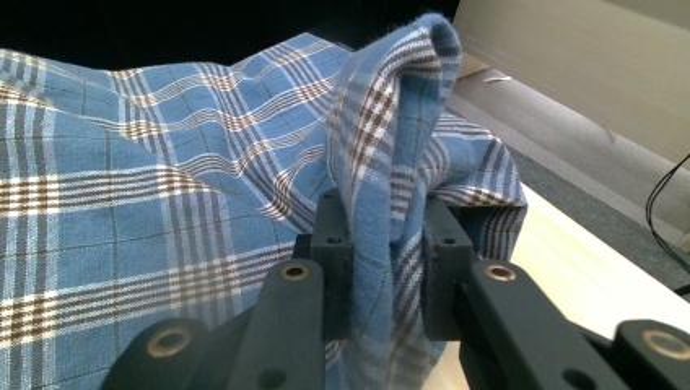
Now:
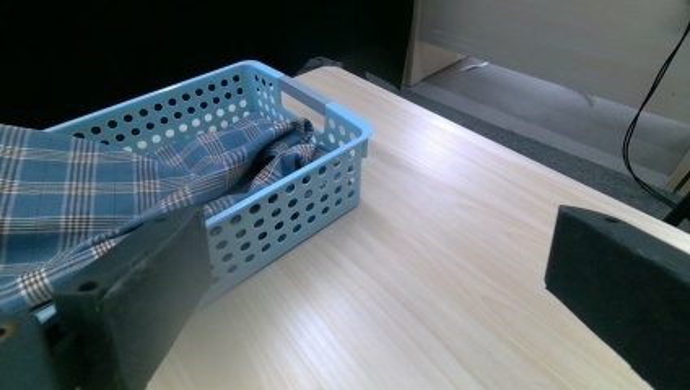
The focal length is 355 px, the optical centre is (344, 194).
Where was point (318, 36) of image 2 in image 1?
[346, 24]
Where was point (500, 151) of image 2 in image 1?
[613, 258]
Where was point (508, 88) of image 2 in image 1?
[530, 109]
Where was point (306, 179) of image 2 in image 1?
hidden
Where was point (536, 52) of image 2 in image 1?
[574, 81]
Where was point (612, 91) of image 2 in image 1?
[649, 138]
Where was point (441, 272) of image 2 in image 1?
out of view
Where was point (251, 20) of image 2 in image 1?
out of view
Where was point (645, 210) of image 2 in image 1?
[659, 270]
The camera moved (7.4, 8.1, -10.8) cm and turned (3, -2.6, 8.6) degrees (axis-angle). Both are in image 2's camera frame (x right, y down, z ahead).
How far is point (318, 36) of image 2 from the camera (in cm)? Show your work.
Match in image 1: (346, 24)
Lens distortion: small
Without the rotation = (346, 24) rotated by (-3, 2.6, -8.6) degrees = (338, 47)
Disparity in x = 338 - 318 = 20 px
Pixels from centre = 338 - 344 = -6 px
Depth = (focal length * move right - pixels from centre * move ahead) / disparity = (355 * 7.4 - (-6) * (-10.8)) / 20 = (2627 - 64.8) / 20 = 2562.2 / 20 = 128.1 cm
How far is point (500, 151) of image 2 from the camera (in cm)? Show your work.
Match in image 1: (613, 258)
Lens distortion: small
Without the rotation = (613, 258) rotated by (-3, 2.6, -8.6) degrees = (650, 236)
Disparity in x = 650 - 500 = 150 px
Pixels from centre = 650 - 344 = 306 px
Depth = (focal length * move right - pixels from centre * move ahead) / disparity = (355 * 7.4 - 306 * (-10.8)) / 150 = (2627 - (-3304.8)) / 150 = 5931.8 / 150 = 39.5 cm
